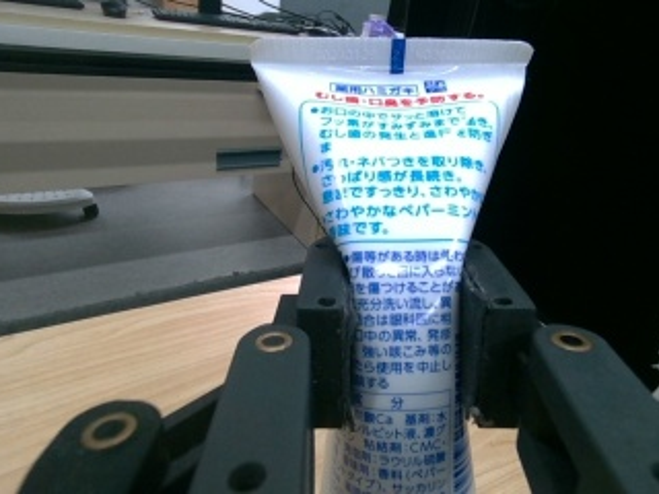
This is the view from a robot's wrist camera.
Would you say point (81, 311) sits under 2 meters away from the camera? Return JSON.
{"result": true}
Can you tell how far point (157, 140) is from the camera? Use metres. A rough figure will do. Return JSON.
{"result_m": 1.3}
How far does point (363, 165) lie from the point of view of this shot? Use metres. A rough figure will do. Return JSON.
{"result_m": 0.1}
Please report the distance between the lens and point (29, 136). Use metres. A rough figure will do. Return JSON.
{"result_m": 1.1}
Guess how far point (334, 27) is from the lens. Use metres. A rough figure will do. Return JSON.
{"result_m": 1.7}
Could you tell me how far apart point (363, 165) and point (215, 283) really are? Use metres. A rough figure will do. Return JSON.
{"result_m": 1.4}
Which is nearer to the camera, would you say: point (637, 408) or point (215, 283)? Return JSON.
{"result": "point (637, 408)"}
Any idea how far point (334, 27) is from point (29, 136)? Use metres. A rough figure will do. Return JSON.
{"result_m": 1.1}
